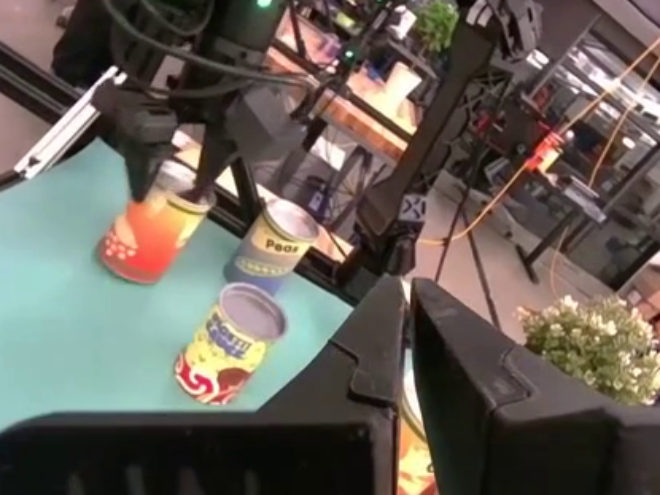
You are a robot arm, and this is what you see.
**Which object has the greater depth, the can at (240, 330) or the potted plant at (590, 338)?**
the potted plant

